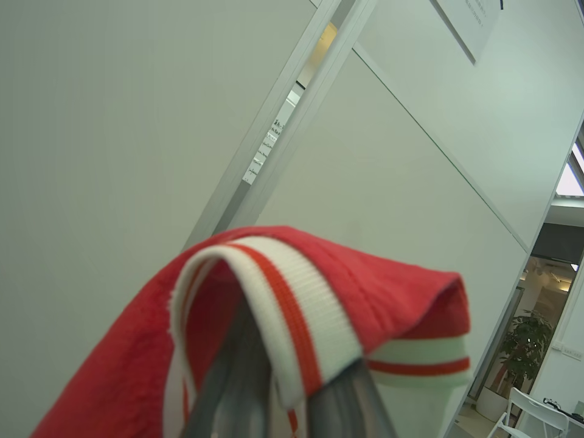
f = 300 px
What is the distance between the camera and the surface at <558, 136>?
About 41.0 inches.
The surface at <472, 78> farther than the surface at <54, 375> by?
About 13.4 inches.
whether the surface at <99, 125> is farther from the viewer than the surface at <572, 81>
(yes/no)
No.
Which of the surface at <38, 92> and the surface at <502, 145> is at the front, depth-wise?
The surface at <38, 92>.
